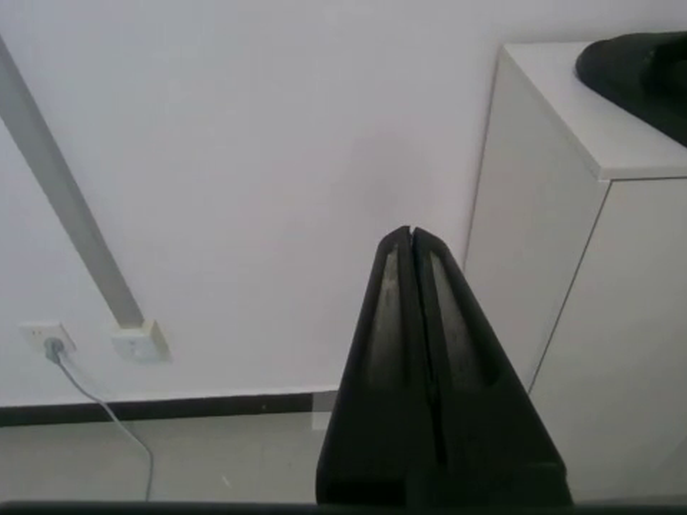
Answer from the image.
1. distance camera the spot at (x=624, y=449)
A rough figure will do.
52 cm.
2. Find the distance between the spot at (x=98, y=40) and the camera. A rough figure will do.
46 cm.
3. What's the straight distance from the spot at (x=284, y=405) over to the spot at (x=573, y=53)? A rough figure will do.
70 cm.
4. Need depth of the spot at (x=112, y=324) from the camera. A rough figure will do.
70 cm.
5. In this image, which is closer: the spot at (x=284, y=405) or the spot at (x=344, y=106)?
The spot at (x=344, y=106).
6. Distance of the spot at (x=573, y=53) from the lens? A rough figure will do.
42 cm.
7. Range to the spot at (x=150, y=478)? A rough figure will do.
80 cm.
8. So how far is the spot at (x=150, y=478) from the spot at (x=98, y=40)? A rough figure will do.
67 cm.
